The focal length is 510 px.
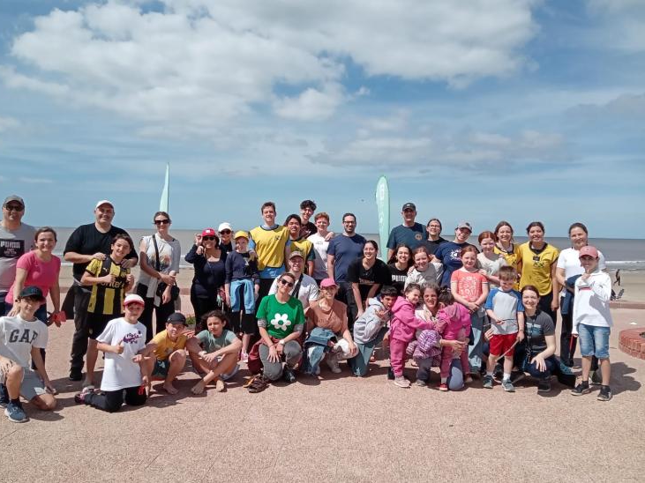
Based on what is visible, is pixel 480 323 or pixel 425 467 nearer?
pixel 425 467

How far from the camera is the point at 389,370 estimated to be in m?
5.55

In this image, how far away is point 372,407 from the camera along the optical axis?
4541mm

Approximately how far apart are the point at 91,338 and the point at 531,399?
4.31 m

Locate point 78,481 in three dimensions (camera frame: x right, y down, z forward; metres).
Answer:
(-1.48, 1.46, 3.05)

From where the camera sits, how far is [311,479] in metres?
3.16

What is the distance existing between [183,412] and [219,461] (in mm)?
1073

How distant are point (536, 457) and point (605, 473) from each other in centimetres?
41

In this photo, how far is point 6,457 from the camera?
3.35m

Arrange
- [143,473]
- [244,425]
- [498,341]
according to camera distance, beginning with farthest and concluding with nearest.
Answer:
[498,341] → [244,425] → [143,473]

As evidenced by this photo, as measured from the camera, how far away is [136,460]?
11.0 ft

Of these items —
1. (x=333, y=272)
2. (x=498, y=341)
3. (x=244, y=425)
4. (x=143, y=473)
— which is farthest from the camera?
(x=333, y=272)

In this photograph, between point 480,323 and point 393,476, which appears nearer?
point 393,476

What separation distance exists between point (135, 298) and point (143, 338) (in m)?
0.38

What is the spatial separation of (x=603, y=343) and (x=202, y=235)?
433 centimetres

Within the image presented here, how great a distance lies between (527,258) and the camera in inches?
237

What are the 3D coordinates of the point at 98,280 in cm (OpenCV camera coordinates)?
(-215, 38, 483)

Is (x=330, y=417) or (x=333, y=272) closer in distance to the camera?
(x=330, y=417)

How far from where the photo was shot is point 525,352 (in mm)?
5316

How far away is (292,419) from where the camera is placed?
13.7 ft

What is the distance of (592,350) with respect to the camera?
17.0ft

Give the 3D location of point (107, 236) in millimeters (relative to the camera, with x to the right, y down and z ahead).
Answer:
(-2217, -49, 5200)

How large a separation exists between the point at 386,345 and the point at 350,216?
1813 millimetres
